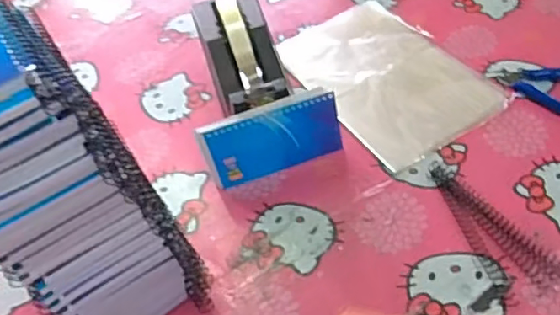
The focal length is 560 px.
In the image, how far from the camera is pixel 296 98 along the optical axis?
54.3 centimetres

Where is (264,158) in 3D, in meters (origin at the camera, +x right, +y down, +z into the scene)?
(-0.015, 0.001, 0.577)

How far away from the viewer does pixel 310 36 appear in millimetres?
732

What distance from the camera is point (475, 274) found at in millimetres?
478

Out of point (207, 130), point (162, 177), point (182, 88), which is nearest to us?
point (207, 130)

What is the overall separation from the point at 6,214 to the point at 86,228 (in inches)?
2.08

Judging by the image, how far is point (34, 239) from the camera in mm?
370

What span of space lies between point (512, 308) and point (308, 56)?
0.391 m

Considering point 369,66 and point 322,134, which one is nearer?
point 322,134

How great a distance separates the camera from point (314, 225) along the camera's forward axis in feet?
1.775

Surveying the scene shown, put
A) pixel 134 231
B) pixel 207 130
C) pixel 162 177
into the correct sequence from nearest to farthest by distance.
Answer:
pixel 134 231 < pixel 207 130 < pixel 162 177

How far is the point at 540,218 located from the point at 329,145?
218mm

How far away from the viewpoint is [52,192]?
35.4 cm

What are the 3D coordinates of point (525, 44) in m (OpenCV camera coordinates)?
(0.305, -0.141, 0.656)

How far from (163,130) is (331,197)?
0.220 meters

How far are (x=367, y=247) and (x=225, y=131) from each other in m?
0.172

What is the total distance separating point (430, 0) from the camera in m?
0.747

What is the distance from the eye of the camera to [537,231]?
0.494 metres

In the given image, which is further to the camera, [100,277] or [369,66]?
[369,66]

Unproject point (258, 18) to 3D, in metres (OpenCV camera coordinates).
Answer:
(-0.023, -0.155, 0.624)

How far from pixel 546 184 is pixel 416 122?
0.150m

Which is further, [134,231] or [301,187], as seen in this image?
[301,187]

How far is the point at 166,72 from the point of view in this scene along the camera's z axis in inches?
28.79
